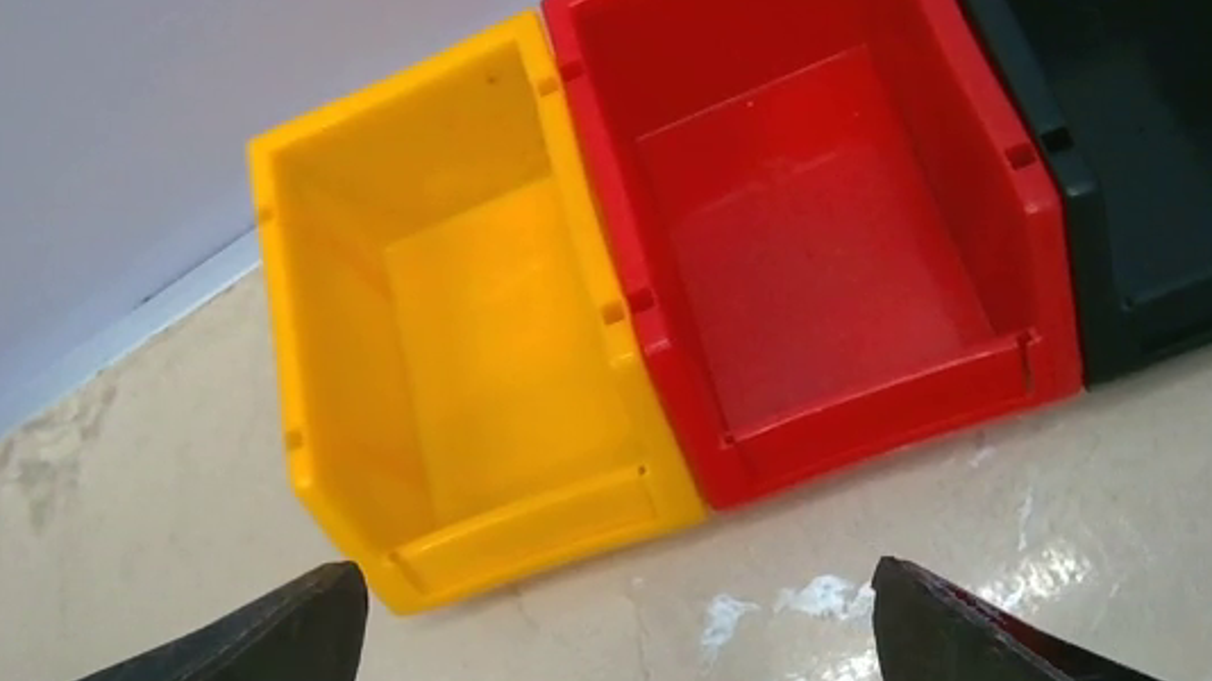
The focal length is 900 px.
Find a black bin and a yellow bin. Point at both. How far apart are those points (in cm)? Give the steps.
Black bin: pixel (1156, 41), depth ~ 31.8 cm
Yellow bin: pixel (480, 439), depth ~ 35.9 cm
Offset across the image ~ 28.7 cm
Depth offset = 35.9 - 31.8 = 4.1 cm
Straight-line distance = sqrt(offset across the image**2 + depth offset**2) = sqrt(28.7**2 + 4.1**2) = 29.0 cm
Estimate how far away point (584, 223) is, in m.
0.280
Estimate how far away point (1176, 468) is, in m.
0.285
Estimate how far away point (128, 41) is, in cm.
34.2
